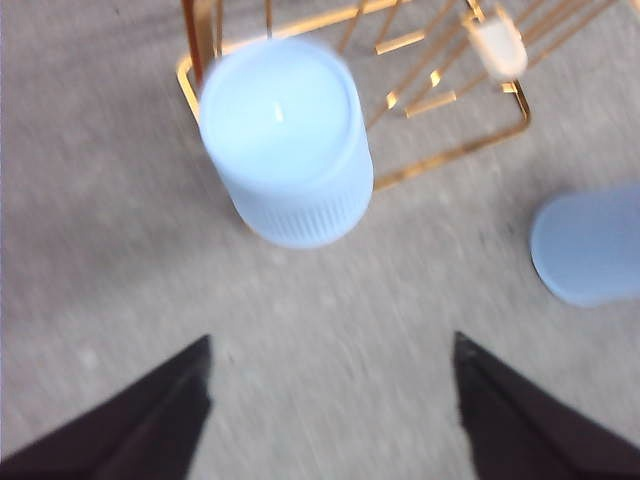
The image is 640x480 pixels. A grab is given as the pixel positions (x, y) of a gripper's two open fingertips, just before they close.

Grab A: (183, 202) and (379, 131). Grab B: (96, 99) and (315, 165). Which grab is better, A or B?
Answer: A

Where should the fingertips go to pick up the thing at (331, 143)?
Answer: [[175, 119], [380, 190]]

